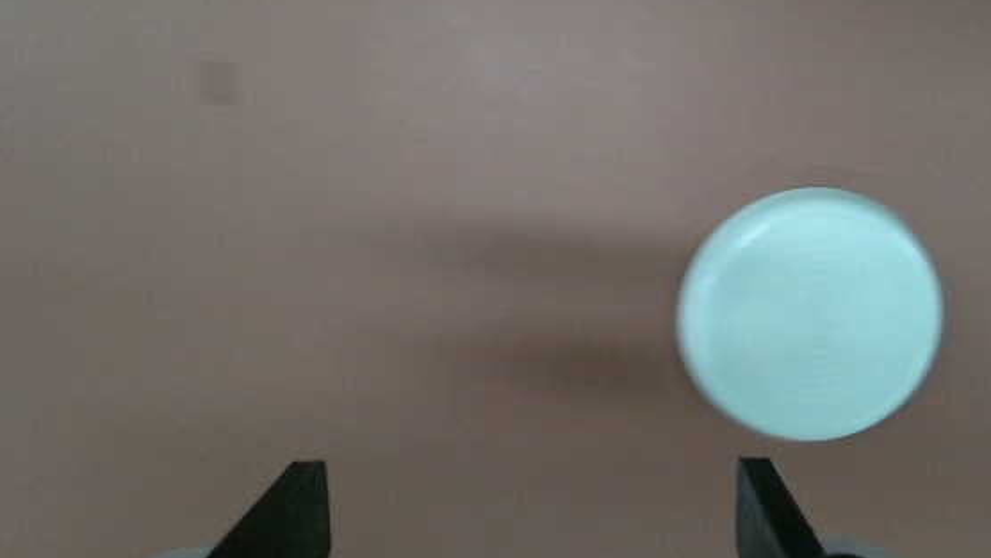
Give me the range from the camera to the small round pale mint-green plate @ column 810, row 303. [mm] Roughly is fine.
457 mm
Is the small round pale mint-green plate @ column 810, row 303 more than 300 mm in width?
nope
